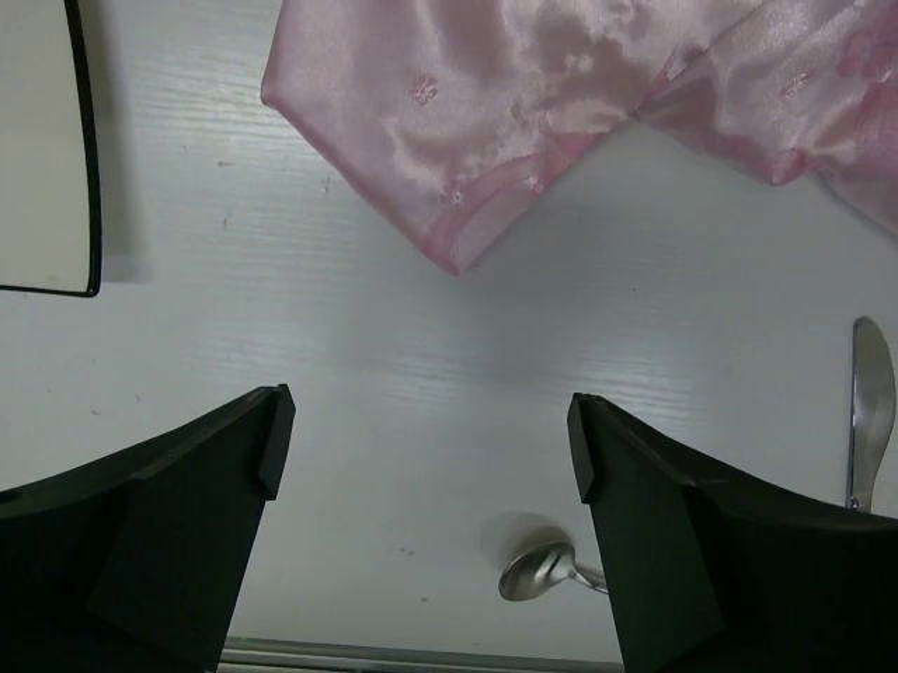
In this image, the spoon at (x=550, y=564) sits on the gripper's right.
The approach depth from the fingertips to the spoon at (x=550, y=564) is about 0.8 inches.
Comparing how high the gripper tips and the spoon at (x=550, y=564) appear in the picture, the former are higher.
